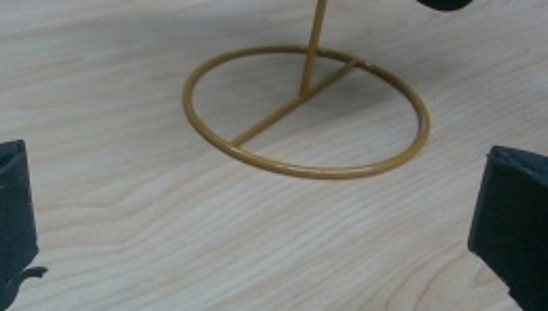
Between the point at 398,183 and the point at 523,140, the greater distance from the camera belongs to the point at 523,140.
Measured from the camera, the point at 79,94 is 29.4 centimetres away.
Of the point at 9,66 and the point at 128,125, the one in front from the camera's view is the point at 128,125.
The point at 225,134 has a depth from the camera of 27.5 centimetres.
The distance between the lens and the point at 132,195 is 22.5 centimetres.
